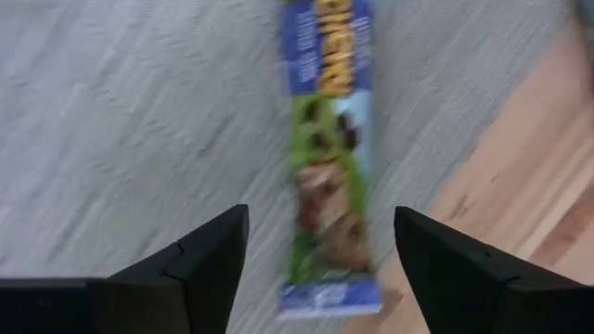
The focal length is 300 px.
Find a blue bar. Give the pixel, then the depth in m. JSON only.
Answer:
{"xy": [329, 158], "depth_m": 0.108}

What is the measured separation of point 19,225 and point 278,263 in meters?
0.099

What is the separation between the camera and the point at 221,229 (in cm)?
8.3

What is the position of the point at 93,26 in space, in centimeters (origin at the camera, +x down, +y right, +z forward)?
(-4.9, -7.1, 10.2)

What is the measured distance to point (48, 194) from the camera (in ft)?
0.361

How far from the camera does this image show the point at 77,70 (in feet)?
0.342

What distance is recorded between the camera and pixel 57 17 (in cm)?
10.0

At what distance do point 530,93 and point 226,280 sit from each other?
147 millimetres

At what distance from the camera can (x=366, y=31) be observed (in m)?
0.105

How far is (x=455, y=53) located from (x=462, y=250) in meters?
0.089

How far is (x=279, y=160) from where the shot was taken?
0.121 m

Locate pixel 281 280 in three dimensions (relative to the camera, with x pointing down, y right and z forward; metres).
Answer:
(0.048, -0.008, 0.130)

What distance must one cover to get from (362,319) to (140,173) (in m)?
0.116

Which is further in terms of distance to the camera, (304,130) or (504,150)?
(504,150)

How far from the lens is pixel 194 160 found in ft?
0.380

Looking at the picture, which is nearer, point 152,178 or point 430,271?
point 430,271

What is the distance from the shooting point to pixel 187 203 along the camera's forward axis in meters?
0.118

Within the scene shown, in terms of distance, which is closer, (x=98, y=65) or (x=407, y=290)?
(x=98, y=65)
